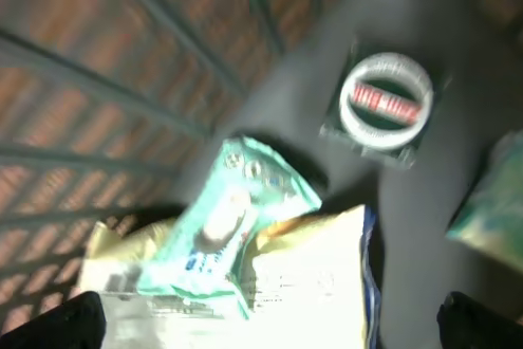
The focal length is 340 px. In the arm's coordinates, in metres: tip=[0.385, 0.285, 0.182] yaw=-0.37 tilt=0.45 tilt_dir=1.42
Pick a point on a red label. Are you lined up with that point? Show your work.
Red label: pixel (385, 97)
Going straight down, the gripper lands at: (288, 239)
Gap right in the picture ≈ 0.060 m
Gap up in the picture ≈ 0.091 m
Picture right, in the arm's axes = (cos(yaw), sin(yaw)) = (cos(-0.37), sin(-0.37)) = (0.932, -0.362)
Picture up, in the arm's axes = (-sin(yaw), cos(yaw)) = (0.362, 0.932)
Move = gap right × picture right + gap up × picture up = 0.060 × (0.932, -0.362) + 0.091 × (0.362, 0.932) = (0.089, 0.063) m
New position = tip + move = (0.385, 0.285) + (0.089, 0.063) = (0.474, 0.348) m
Distance to move = √(0.089² + 0.063²) = 0.109 m
Lined up (within 0.02 m)? 0.109 ≥ 0.02, so no
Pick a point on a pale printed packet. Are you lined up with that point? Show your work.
Pale printed packet: pixel (298, 286)
Going straight down, the gripper lands at: (288, 239)
Gap right in the picture ≈ 0.007 m
Gap up in the picture ≈ -0.028 m
Picture right, in the arm's axes = (cos(yaw), sin(yaw)) = (cos(-0.37), sin(-0.37)) = (0.932, -0.362)
Picture up, in the arm's axes = (-sin(yaw), cos(yaw)) = (0.362, 0.932)
Move = gap right × picture right + gap up × picture up = 0.007 × (0.932, -0.362) + (-0.028) × (0.362, 0.932) = (-0.004, -0.029) m
New position = tip + move = (0.385, 0.285) + (-0.004, -0.029) = (0.381, 0.256) m
Distance to move = √((-0.004)² + (-0.029)²) = 0.029 m
Lined up (within 0.02 m)? 0.029 ≥ 0.02, so no
